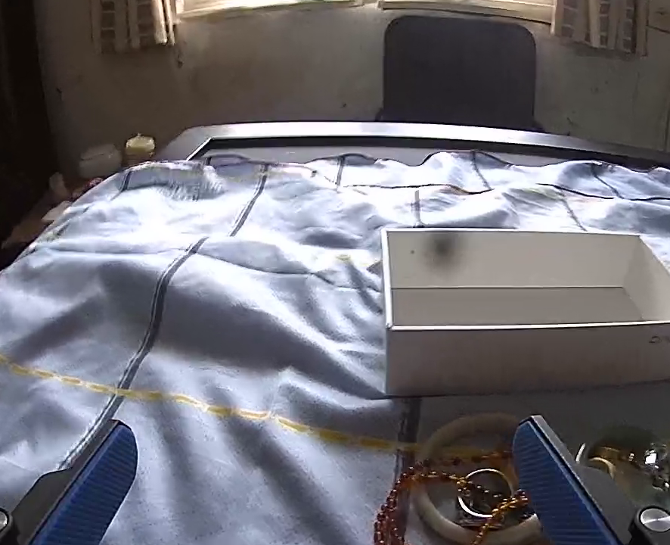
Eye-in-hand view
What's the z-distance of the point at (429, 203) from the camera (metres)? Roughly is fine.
0.43 m, roughly.
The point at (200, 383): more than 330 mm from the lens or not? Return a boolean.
false
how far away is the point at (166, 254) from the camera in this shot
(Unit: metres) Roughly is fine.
0.32 m.
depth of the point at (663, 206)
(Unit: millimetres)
I'd say 393 mm.
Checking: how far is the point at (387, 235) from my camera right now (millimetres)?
Roughly 286 mm from the viewpoint.
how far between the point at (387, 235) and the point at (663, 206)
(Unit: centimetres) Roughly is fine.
It comes to 33 cm.
